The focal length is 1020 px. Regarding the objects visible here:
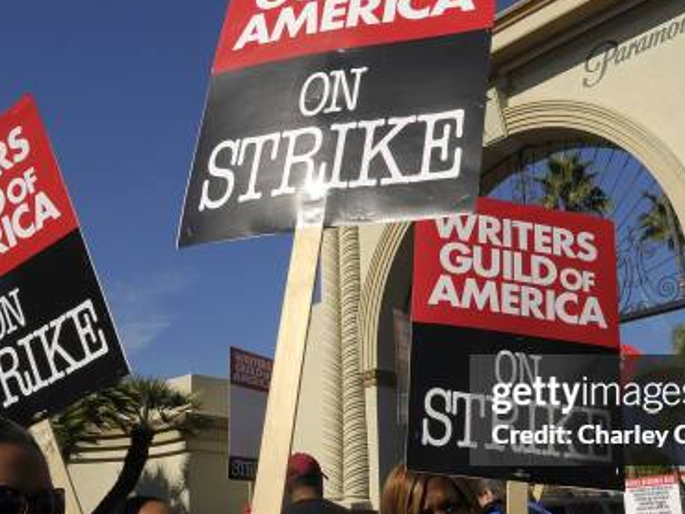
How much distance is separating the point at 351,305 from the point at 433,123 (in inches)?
599

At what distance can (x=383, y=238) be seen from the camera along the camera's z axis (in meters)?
17.8

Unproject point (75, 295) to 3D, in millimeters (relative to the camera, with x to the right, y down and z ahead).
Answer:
(-865, 127, 3335)

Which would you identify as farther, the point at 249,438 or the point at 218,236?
the point at 249,438

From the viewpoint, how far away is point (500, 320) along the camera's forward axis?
4.04 meters

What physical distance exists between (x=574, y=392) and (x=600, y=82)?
1191 cm

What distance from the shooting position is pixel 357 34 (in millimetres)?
3151

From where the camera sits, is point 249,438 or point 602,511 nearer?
point 249,438

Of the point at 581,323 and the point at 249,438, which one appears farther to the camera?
the point at 249,438

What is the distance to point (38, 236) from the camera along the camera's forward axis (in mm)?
3475

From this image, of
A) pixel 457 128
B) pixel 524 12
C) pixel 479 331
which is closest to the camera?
pixel 457 128

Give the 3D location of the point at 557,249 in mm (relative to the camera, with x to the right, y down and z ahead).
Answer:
(906, -31, 4285)

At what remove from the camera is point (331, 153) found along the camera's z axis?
9.78 ft

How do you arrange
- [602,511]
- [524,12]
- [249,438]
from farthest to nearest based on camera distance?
[524,12] > [602,511] > [249,438]

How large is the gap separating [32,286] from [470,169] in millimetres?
1556

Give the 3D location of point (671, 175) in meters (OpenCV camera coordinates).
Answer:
(4.46, -1.11, 13.82)

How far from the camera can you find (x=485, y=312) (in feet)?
13.2

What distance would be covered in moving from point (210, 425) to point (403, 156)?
2079cm

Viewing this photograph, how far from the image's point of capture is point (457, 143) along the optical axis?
9.46ft

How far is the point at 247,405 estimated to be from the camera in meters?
9.66

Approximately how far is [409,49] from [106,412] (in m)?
19.1

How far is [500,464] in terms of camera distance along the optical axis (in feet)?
11.9

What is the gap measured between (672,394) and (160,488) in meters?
11.3
